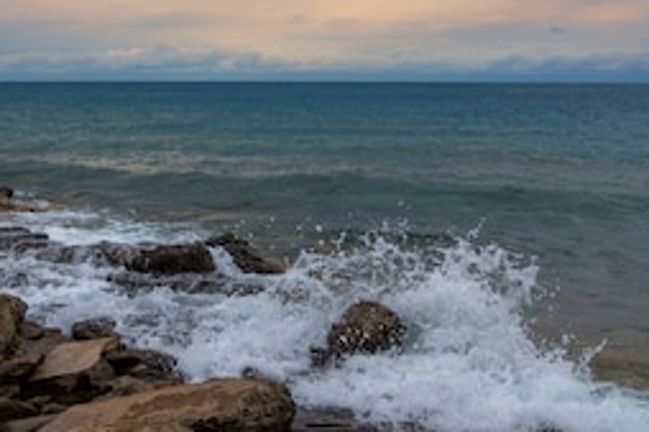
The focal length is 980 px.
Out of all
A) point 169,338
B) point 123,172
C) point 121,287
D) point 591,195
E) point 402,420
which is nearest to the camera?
point 402,420

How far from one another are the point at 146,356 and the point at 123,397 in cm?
244

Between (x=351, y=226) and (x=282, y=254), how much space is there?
4234mm

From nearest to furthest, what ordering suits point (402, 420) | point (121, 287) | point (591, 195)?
point (402, 420) < point (121, 287) < point (591, 195)

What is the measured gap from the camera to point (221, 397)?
25.2 feet

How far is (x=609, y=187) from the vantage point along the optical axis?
3038 centimetres

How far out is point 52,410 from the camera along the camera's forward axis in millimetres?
8962

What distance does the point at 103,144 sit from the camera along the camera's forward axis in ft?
162

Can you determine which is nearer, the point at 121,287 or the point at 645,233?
the point at 121,287

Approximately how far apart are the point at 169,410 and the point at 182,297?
6.46 meters

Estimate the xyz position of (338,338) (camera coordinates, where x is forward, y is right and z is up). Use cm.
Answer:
(1117, 16, -142)

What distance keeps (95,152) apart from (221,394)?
38.2 metres

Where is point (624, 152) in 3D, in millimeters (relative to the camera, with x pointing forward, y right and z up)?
(44392, 13301, 2743)

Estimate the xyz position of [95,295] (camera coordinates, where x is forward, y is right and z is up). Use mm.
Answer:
(14006, -3310, -1153)

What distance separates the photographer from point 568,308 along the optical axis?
14484 mm

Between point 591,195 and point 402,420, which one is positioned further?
point 591,195

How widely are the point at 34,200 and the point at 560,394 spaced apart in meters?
20.5

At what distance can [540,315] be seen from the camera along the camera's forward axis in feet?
45.6

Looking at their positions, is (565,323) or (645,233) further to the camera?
(645,233)

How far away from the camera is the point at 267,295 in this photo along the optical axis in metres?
13.6

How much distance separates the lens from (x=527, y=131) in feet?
196

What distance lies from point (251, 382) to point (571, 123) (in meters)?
63.9

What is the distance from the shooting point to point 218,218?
24.3 metres
